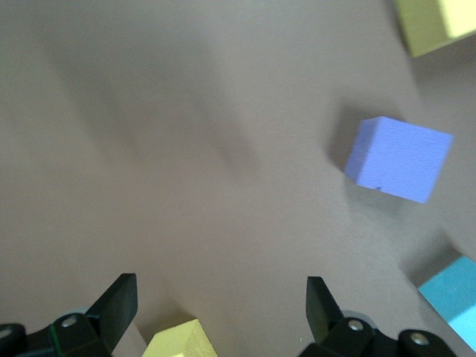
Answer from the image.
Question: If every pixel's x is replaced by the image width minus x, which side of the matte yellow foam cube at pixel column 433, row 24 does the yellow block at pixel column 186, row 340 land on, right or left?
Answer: Right

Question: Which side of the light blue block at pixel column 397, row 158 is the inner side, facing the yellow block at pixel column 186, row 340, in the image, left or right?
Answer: Left

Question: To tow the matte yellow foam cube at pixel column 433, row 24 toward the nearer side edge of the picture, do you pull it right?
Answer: Yes

